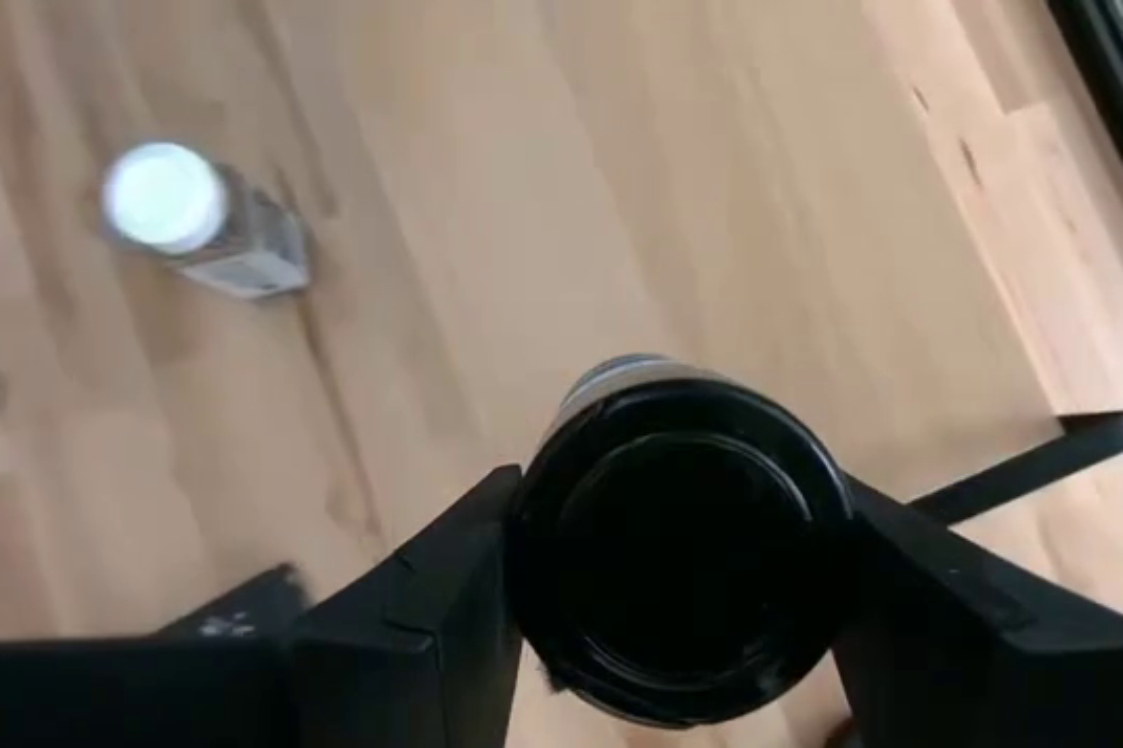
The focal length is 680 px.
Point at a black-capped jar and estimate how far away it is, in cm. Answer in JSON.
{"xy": [679, 533], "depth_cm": 8.6}
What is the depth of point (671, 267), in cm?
24.9
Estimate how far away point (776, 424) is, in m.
0.087
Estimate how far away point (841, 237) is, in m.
0.251
